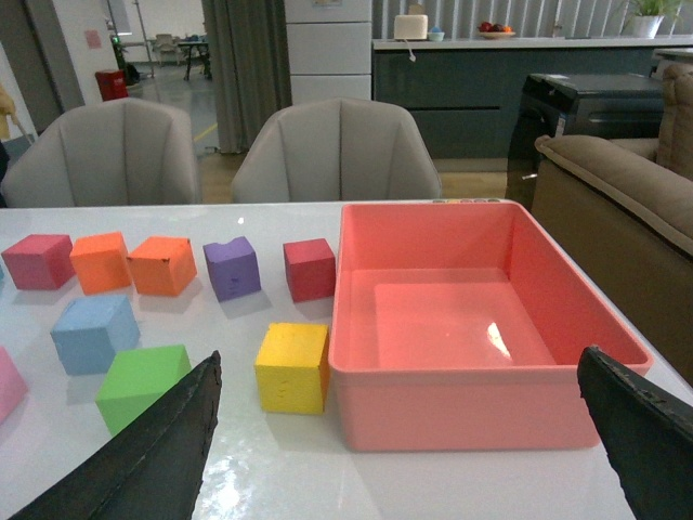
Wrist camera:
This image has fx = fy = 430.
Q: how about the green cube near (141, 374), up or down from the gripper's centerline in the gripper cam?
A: Head down to aim at the green cube near (141, 374).
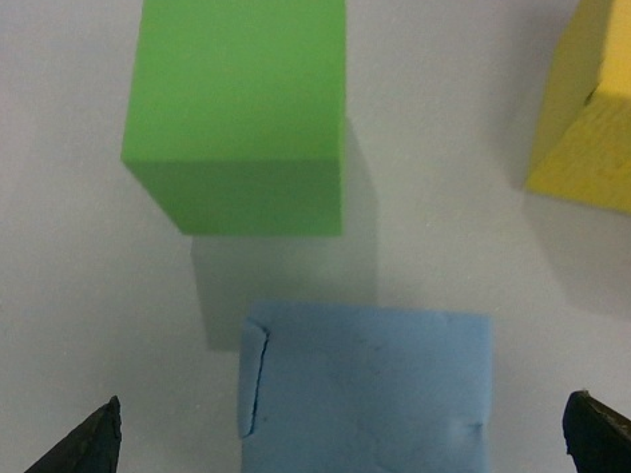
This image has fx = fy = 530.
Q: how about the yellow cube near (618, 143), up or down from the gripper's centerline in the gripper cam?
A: Head up to aim at the yellow cube near (618, 143).
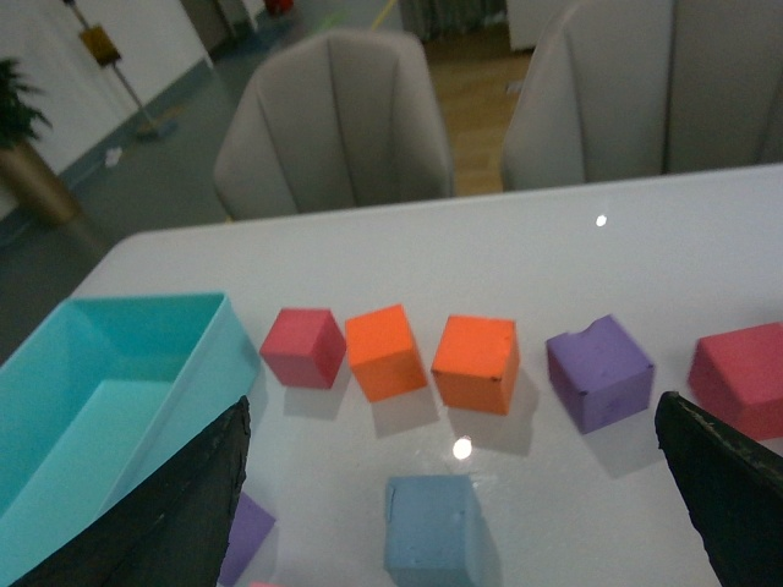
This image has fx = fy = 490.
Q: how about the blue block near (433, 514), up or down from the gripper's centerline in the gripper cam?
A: Head down to aim at the blue block near (433, 514).
